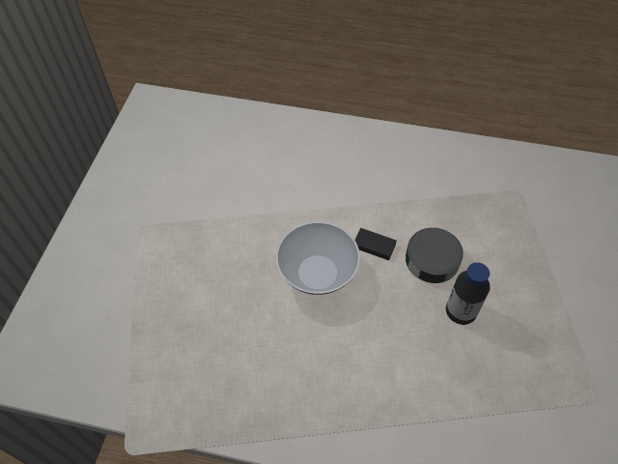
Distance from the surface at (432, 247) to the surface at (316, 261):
18.0 centimeters
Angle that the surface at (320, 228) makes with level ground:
67°
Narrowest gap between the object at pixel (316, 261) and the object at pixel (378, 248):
3.0 centimeters
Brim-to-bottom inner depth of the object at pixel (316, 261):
4.7 centimeters
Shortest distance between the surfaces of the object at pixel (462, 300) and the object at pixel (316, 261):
13.8 centimeters
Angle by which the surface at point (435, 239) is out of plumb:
90°
